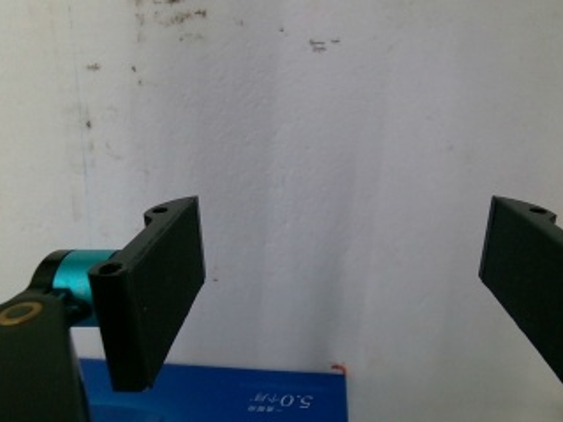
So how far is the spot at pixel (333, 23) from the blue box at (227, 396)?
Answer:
I get 21.0 cm.
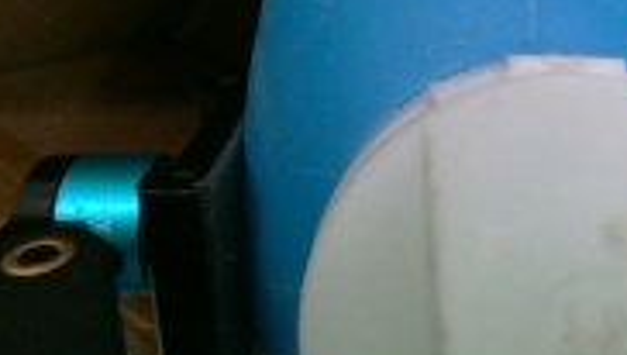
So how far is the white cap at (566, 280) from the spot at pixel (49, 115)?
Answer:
I get 11.1 cm.
